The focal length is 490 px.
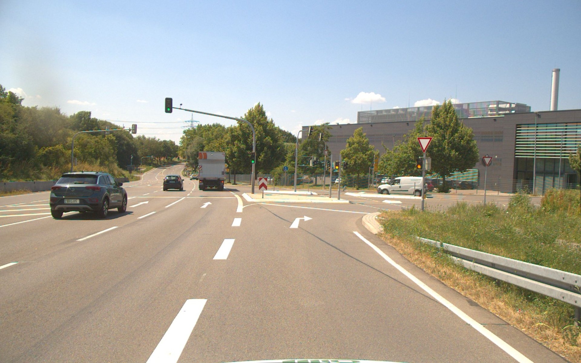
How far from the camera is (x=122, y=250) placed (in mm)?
9941

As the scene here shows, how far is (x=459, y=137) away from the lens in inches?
2105

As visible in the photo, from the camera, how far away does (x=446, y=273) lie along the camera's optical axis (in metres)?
7.89

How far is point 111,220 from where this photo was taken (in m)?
16.1

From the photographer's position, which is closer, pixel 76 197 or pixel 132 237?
pixel 132 237

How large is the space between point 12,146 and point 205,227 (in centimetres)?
3359

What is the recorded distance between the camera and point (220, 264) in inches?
329

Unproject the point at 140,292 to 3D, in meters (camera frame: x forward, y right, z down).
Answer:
(6.43, -2.03, 1.42)

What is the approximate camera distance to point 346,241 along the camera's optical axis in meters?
11.7

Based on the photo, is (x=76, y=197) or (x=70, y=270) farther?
(x=76, y=197)

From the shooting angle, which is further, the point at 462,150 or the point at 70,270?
the point at 462,150

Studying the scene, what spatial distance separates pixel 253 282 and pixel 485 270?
11.3ft

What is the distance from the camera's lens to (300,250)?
1013 cm

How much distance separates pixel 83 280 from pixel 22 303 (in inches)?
54.0

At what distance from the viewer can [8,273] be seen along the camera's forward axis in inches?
293

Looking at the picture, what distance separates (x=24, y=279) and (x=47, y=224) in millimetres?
8353

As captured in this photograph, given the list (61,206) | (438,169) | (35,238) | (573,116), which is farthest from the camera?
(573,116)

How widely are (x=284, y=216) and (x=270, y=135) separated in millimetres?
51968

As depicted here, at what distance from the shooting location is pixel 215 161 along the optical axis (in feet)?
153

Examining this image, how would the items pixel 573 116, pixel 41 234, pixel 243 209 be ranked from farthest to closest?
pixel 573 116 → pixel 243 209 → pixel 41 234

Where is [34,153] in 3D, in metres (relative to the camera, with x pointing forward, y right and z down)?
(47.49, -25.30, -2.30)

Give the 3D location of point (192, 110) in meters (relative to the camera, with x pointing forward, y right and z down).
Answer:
(36.47, -7.70, -4.82)

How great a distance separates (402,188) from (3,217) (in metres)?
36.6
